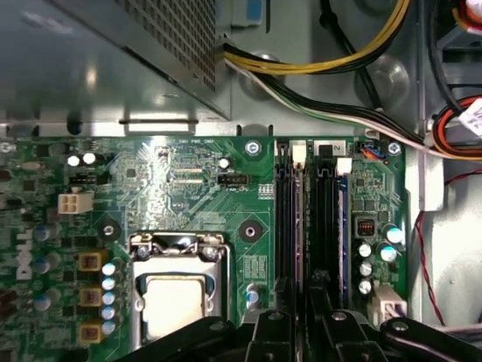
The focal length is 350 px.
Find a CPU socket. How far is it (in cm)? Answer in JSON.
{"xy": [176, 293], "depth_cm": 17.4}
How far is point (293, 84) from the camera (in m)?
0.185
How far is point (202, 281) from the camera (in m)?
0.174
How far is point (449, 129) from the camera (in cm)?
15.5
